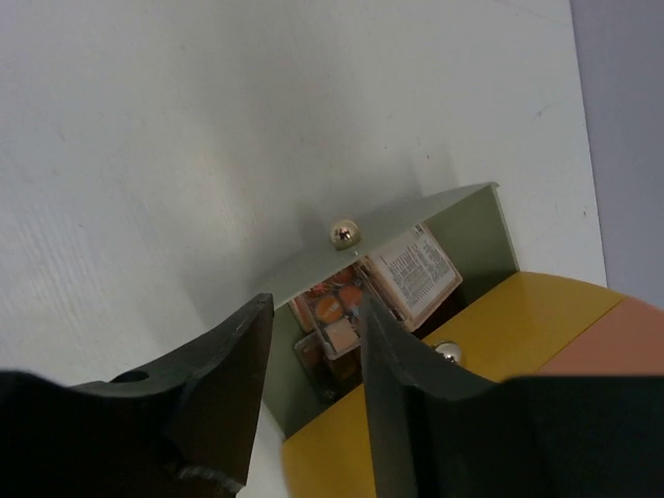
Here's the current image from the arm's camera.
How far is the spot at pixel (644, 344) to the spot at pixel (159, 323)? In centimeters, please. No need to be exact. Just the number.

30

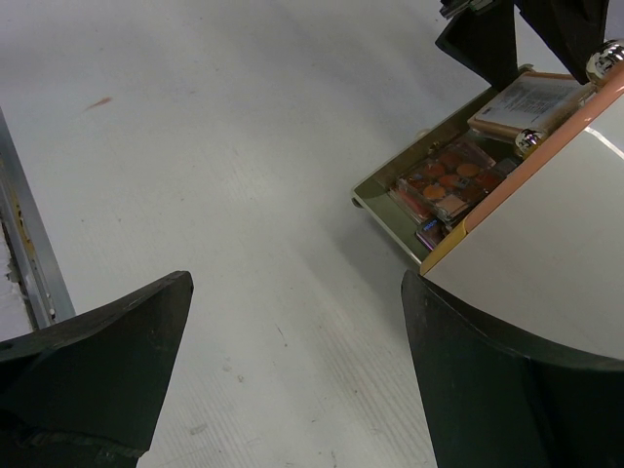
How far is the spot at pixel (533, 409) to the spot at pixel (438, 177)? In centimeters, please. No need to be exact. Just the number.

30

